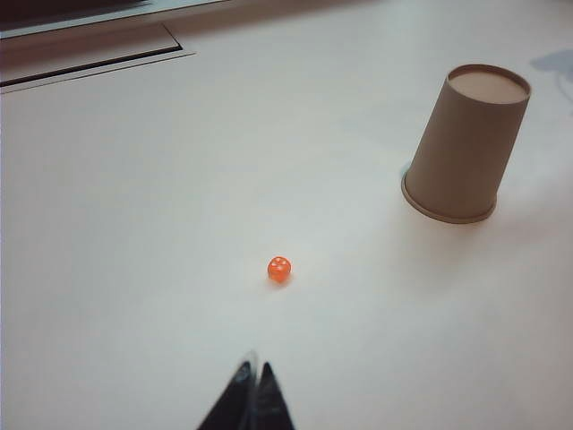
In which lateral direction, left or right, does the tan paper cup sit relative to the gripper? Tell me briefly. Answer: Easy: right.
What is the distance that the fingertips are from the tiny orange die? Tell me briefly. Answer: My estimate: 16.0 cm.
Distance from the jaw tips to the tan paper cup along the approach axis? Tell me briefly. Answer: 18.9 cm in the pointing direction.
